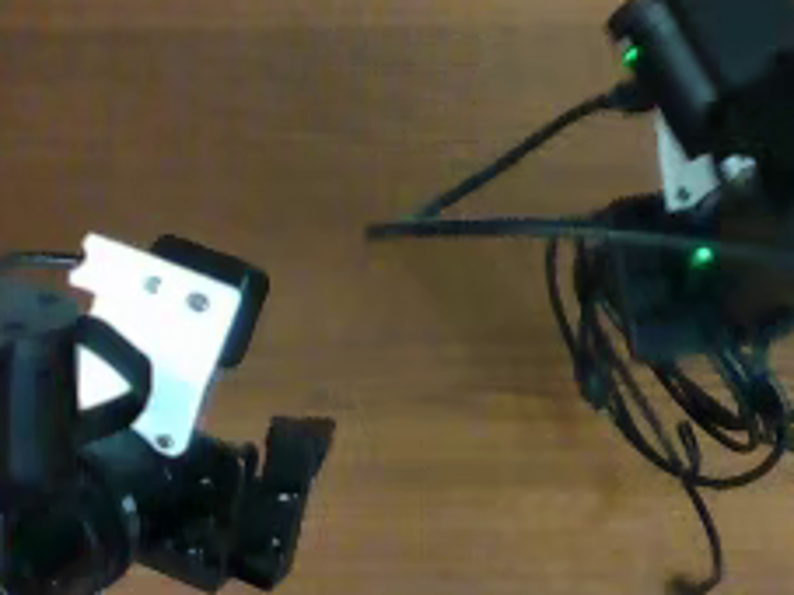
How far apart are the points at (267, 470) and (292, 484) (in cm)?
1.1
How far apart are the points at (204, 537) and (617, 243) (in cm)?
19.7
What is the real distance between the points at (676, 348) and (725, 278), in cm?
5.0
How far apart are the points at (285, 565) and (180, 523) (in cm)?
4.5
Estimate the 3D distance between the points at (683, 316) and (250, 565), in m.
0.20
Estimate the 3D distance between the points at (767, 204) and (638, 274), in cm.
15.9
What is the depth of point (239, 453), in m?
0.60
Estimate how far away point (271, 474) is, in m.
0.63
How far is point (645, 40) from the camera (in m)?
0.55
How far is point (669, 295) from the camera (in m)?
0.64
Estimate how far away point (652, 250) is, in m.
0.64
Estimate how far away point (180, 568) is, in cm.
62.1
